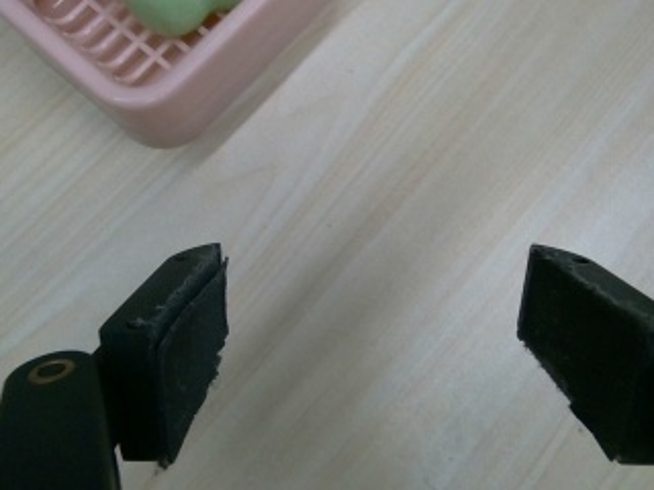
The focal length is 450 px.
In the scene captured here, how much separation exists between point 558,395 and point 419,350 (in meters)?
0.057

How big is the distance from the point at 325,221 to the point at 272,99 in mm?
55

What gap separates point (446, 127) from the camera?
183mm

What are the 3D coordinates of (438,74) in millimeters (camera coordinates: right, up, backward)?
(47, 72, -186)

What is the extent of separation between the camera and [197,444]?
0.536 feet

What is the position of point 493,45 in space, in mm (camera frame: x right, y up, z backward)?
(72, 86, -189)

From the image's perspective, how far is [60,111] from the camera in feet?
0.586

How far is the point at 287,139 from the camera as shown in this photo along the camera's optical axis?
0.180m

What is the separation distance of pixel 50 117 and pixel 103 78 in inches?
1.87

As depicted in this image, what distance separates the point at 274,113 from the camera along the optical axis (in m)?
0.181

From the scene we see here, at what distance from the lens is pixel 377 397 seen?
0.168 metres

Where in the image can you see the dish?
(156, 70)

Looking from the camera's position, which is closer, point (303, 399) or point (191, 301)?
point (191, 301)

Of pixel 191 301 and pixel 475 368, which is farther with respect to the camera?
pixel 475 368

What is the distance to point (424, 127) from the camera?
0.182 metres

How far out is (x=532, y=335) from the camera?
0.093 m

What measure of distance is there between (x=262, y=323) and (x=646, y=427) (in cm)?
12.6

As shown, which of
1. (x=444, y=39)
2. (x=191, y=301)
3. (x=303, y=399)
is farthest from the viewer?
(x=444, y=39)
